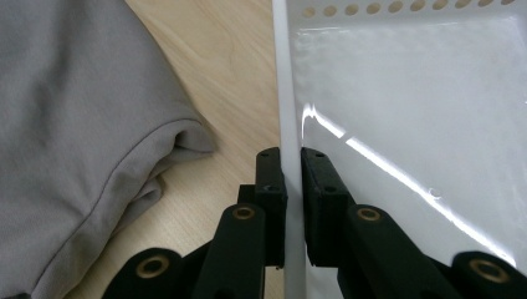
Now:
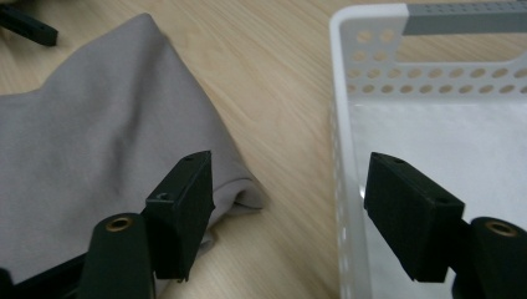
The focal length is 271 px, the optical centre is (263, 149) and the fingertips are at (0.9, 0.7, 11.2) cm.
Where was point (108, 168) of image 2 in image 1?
[30, 119]
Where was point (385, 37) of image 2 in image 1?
out of view
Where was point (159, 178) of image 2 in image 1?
[93, 127]
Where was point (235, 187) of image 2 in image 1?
[174, 128]
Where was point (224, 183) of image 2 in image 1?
[161, 125]
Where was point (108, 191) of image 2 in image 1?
[31, 143]
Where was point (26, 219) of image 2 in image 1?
out of view
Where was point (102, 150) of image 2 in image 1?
[20, 98]
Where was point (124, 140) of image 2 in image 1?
[50, 86]
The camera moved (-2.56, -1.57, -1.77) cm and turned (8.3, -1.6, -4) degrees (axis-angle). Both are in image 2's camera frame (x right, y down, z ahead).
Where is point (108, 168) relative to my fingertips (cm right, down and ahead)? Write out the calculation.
In image 1: (30, 119)
Lens distortion: small
With the camera's turn undone = (30, 119) rotated by (-8.3, 1.6, 4) degrees = (46, 143)
Disparity in x = 46 - 108 = -62 px
Pixels from centre = 46 - 263 = -217 px
Depth = (focal length * move right - pixels from centre * move ahead) / disparity = (271 * (-2.56) - (-217) * (-1.77)) / (-62) = (-693.76 - 384.09) / (-62) = -1077.85 / (-62) = 17.4 cm
Right of the camera = (x - centre x) * depth / focal length = (108 - 263) * 17.4 / 271 = -10.0 cm
Down from the camera = (y - centre y) * depth / focal length = (168 - 149) * 17.4 / 271 = 1.2 cm
From the fingertips = (right, down, depth) - fingertips = (-10.0, 1.2, 17.4) - (0.9, 0.7, 11.2) = (-10.9, 0.5, 6.2) cm
Between the fingers? no
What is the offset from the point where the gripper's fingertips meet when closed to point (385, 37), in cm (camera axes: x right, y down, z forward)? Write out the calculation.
In image 1: out of view, so can't triangulate
Depth: about 16.8 cm
Right of the camera = (x - centre x) * depth / focal length = (385 - 263) * 16.8 / 271 = 7.6 cm
Down from the camera = (y - centre y) * depth / focal length = (37 - 149) * 16.8 / 271 = -6.9 cm
From the fingertips = (right, down, depth) - fingertips = (7.6, -6.9, 16.8) - (0.9, 0.7, 11.2) = (6.7, -7.6, 5.6) cm
Between the fingers? no
